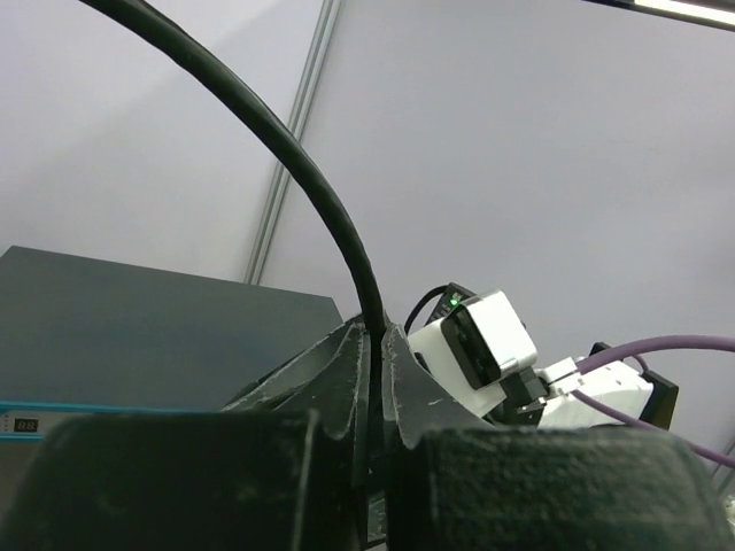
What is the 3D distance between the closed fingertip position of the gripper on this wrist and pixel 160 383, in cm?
37.4

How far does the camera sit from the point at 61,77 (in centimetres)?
57.9

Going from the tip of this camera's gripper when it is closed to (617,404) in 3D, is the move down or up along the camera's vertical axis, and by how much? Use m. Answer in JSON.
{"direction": "down", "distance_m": 0.108}

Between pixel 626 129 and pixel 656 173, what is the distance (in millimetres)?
88

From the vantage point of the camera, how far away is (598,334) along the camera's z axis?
0.815 meters

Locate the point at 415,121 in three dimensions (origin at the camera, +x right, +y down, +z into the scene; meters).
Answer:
(0.083, -0.309, 0.891)

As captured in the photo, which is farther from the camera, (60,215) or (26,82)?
(60,215)

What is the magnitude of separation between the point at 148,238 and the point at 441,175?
55.7 centimetres

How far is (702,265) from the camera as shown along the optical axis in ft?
2.376

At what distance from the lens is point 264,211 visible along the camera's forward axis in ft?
3.416

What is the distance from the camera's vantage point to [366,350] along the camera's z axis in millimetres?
117

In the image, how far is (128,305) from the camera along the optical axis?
0.538 metres

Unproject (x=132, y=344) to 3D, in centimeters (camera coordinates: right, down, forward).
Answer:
(-26.0, 7.4, 48.0)

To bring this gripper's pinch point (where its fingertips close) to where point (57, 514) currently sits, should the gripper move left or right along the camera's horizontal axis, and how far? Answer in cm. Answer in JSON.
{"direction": "left", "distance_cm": 2.2}

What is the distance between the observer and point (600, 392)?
1.379 ft

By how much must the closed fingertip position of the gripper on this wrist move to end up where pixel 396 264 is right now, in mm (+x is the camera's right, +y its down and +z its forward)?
(49, -44, 807)

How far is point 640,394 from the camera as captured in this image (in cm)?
45.3

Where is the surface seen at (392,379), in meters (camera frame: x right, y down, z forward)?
(0.004, 0.022, 0.096)

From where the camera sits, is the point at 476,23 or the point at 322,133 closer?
the point at 476,23

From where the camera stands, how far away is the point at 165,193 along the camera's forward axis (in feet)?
2.579

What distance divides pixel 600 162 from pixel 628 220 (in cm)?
11.1

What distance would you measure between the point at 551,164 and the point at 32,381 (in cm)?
79.5

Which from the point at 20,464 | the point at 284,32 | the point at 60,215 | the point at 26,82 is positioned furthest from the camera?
the point at 284,32

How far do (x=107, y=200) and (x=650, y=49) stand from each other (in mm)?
888

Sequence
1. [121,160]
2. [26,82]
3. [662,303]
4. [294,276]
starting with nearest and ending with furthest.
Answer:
[26,82], [121,160], [662,303], [294,276]

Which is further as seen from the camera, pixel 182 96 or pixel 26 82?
pixel 182 96

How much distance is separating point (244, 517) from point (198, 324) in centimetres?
56.8
